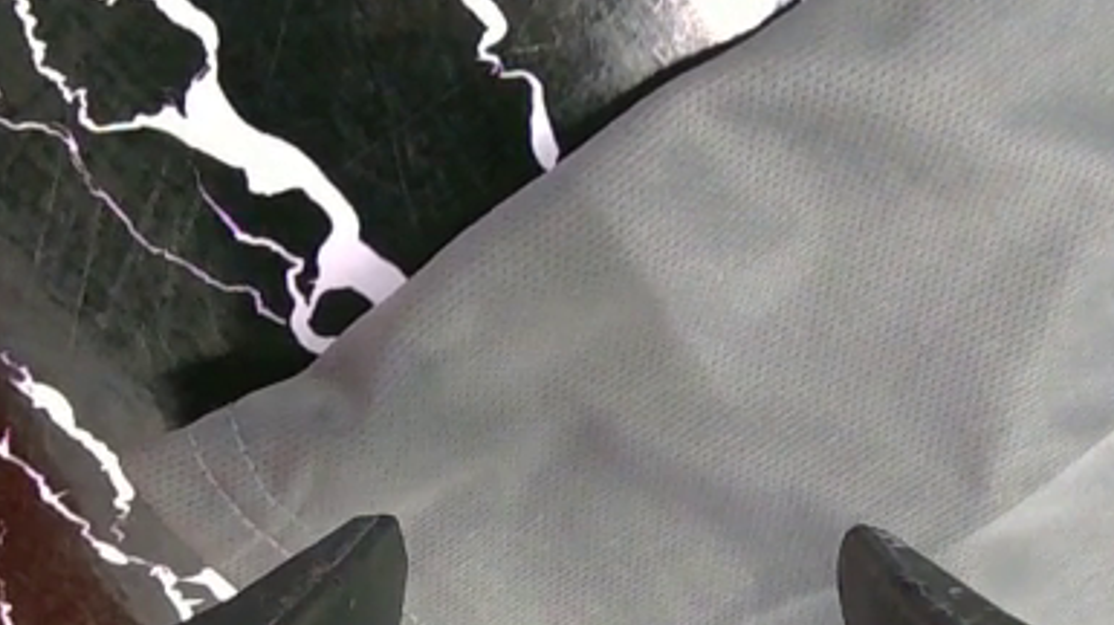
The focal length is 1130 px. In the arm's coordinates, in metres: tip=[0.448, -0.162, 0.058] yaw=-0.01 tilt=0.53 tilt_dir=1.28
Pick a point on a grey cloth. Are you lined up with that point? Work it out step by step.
Grey cloth: pixel (1103, 253)
Where the gripper would land: (582, 433)
Offset right in the image ~ 0.089 m
Offset up in the image ~ 0.030 m
Image right, in the arm's axes = (cos(yaw), sin(yaw)) = (cos(-0.01), sin(-0.01)) = (1.000, -0.010)
Image up, in the arm's axes = (-sin(yaw), cos(yaw)) = (0.010, 1.000)
Move = offset right * image right + offset up * image up = 0.089 * (1.000, -0.010) + 0.030 * (0.010, 1.000) = (0.089, 0.029) m
Goal = tip + move = (0.448, -0.162) + (0.089, 0.029) = (0.537, -0.133) m
Distance to move = sqrt(0.089**2 + 0.029**2) = 0.094 m
Lined up (within 0.02 m)? 0.094 >= 0.02, so no
